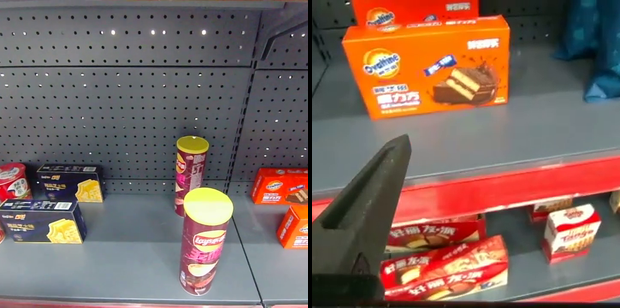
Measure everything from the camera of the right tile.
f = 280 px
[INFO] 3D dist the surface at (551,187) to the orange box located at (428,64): 19.4 cm
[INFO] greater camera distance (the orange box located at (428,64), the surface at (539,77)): The surface at (539,77)
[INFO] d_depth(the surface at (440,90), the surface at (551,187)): 5.3 cm
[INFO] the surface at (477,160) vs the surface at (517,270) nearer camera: The surface at (477,160)
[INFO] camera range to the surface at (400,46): 30.5 cm
